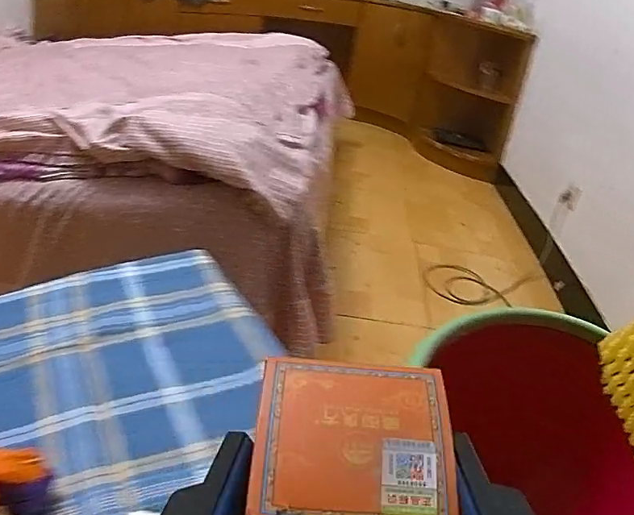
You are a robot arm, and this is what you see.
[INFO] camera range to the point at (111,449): 25cm.
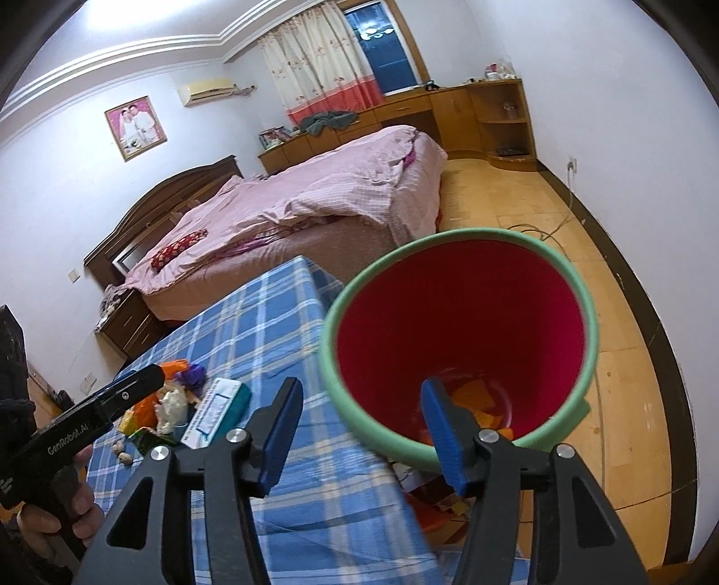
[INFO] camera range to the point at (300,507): 16cm.
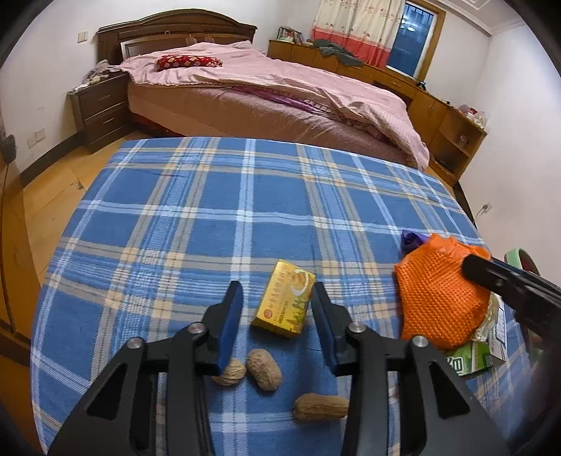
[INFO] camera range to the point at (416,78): 208cm.
